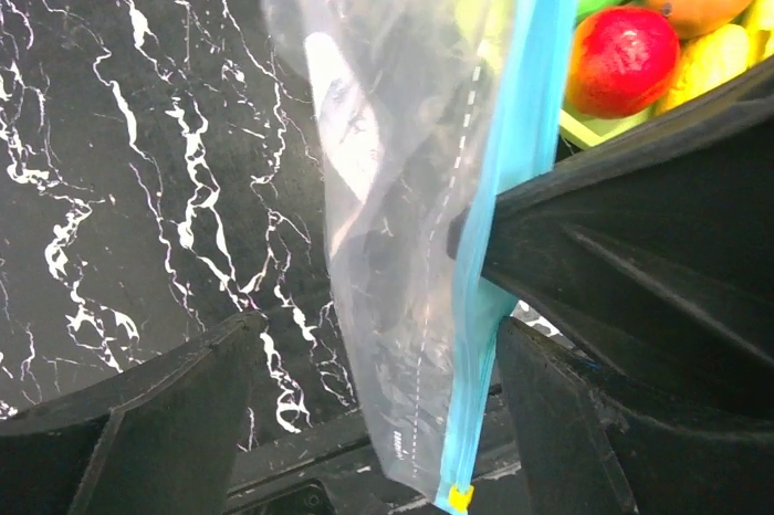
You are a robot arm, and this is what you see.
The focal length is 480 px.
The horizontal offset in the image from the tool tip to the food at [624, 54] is 159 millimetres right.
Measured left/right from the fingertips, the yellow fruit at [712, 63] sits 234 millimetres right.
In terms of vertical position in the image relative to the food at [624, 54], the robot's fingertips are further down.
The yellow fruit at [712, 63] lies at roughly 332 millimetres from the camera.
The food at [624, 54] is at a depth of 308 millimetres.
